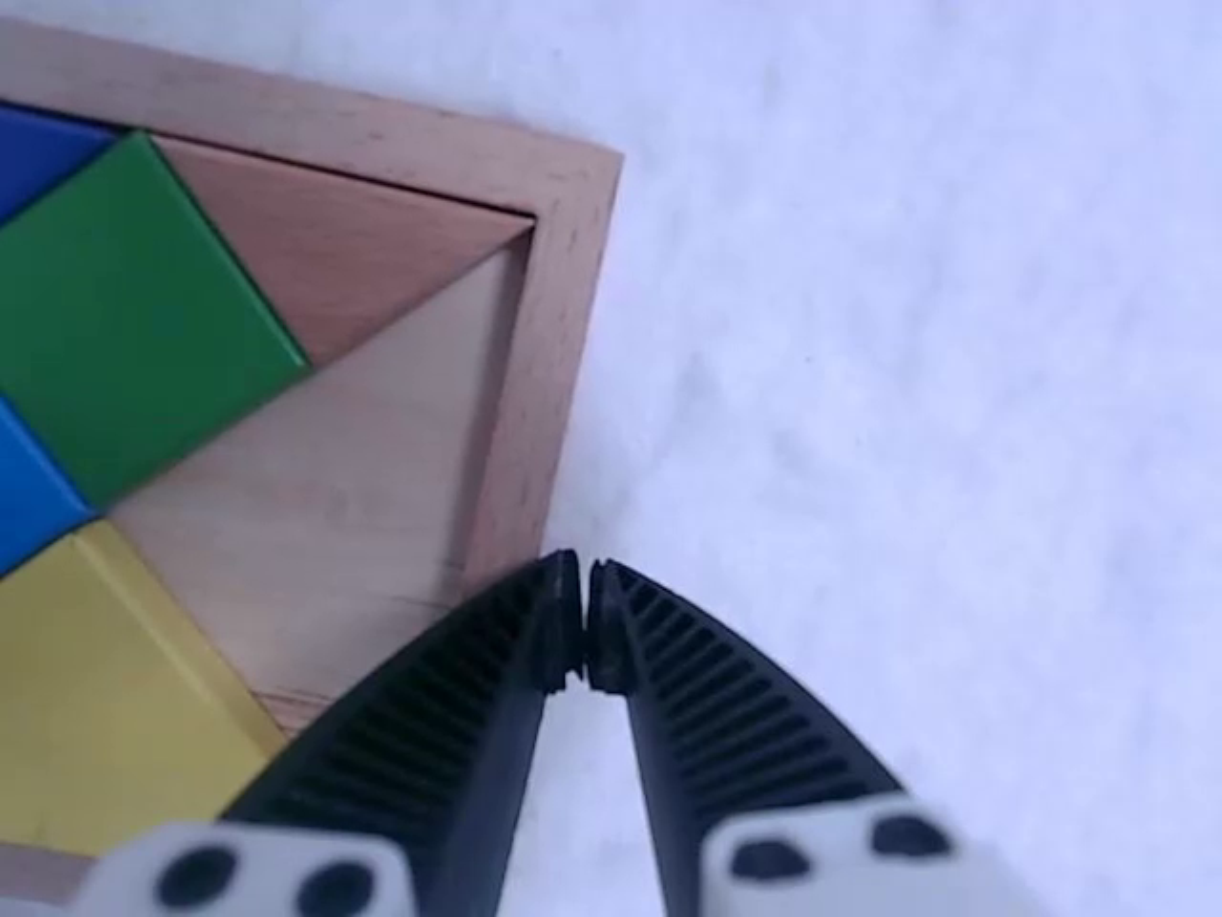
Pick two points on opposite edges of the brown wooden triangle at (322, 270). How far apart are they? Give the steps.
Real span ~ 2.4 cm
Edge pixels: (305, 351), (344, 176)
Span in the image = sqrt((344 - 305)**2 + (351 - 176)**2) = 179 px
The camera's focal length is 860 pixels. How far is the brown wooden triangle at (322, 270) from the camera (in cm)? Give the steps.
Distance = focal length * real span / span in the image = 860 * 2.4 / 179 = 11.5 cm
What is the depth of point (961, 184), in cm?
12.7
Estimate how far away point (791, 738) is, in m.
0.09
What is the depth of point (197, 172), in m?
0.11
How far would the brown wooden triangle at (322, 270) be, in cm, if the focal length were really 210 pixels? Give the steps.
Distance = focal length * real span / span in the image = 210 * 2.4 / 179 = 2.8 cm
